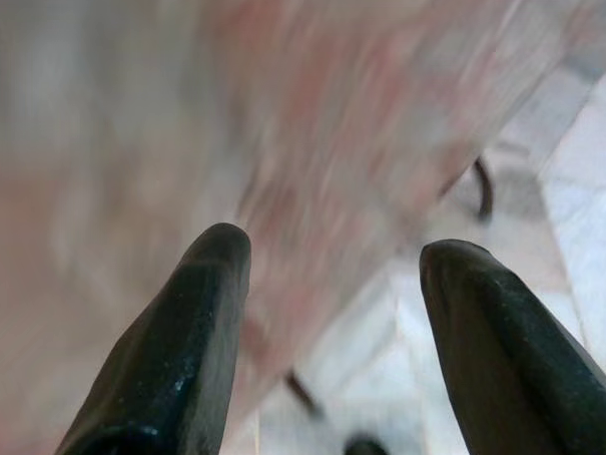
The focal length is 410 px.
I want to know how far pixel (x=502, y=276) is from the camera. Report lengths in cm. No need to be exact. 7
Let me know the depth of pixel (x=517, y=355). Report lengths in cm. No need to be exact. 6
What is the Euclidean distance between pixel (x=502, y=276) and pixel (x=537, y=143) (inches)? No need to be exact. 36
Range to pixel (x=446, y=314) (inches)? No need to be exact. 3
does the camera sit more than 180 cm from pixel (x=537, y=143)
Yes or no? No.
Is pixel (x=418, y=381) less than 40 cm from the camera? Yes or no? No.
